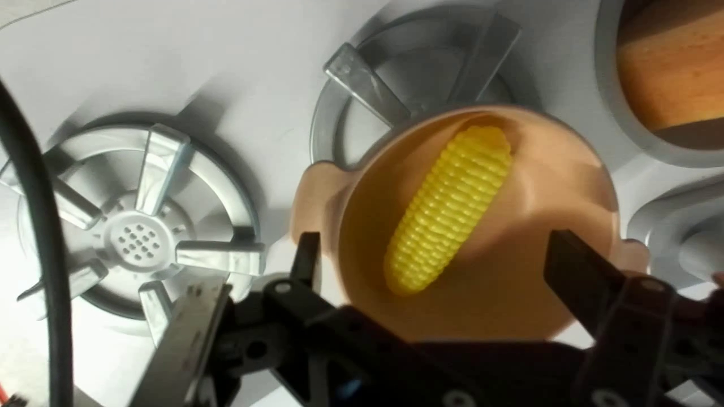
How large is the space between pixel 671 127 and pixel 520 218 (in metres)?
0.118

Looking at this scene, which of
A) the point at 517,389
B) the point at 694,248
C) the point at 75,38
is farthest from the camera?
the point at 694,248

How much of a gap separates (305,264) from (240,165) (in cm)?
12.2

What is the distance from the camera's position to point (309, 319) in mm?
98

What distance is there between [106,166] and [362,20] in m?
0.157

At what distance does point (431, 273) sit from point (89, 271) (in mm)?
186

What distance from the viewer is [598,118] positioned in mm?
236

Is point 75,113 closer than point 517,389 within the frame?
No

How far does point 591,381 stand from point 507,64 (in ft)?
0.600

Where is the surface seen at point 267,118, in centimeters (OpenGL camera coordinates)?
(-5.1, 4.7, -22.5)

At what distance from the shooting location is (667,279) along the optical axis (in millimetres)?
257

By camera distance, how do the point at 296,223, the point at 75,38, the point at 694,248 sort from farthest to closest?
the point at 694,248, the point at 75,38, the point at 296,223

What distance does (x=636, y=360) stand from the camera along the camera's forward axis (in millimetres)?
79

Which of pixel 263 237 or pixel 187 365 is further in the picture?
pixel 263 237

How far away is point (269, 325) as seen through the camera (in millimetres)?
105

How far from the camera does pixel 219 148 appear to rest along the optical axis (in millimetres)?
229

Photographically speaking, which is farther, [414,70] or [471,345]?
[414,70]

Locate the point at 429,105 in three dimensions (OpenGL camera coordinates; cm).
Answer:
(3.5, 5.2, -21.9)

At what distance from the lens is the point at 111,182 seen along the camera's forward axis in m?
0.227

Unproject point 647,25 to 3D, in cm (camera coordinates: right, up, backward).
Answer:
(15.3, 9.6, -22.3)

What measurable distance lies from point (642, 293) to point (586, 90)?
0.157 metres

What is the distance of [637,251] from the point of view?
0.174 meters

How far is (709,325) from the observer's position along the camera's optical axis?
0.105m
